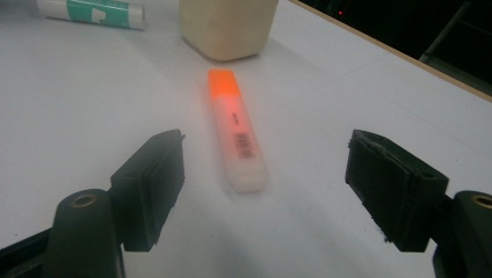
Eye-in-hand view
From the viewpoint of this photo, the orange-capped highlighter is 6.3 inches away.
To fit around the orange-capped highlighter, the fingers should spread 0.9 inches.
